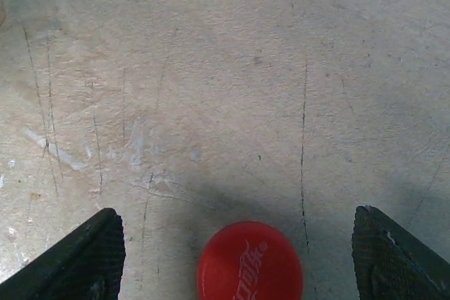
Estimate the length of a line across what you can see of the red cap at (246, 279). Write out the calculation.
Real size ≈ 2.9 cm
Edge pixels: (197, 279), (302, 279)
Size in the image = 302 − 197 = 105 px
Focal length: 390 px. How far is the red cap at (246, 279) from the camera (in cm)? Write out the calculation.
Depth = focal length × real size / size in the image = 390 × 2.9 / 105 = 10.8 cm
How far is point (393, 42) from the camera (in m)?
0.14
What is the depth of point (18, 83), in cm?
13.6
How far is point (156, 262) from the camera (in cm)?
11.8
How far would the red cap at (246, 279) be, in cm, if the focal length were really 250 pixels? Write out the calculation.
Depth = focal length × real size / size in the image = 250 × 2.9 / 105 = 6.9 cm
